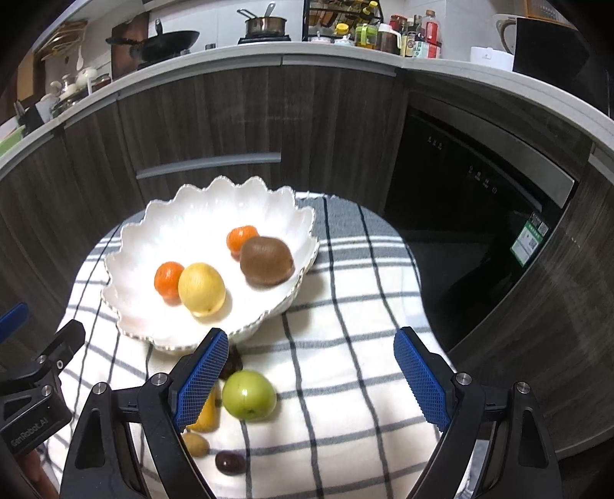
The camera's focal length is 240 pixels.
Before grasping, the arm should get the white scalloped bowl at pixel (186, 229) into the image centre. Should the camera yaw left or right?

Left

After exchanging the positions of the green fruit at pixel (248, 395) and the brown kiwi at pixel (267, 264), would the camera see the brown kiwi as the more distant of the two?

No

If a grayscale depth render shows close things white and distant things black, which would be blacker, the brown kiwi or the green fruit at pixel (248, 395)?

The brown kiwi

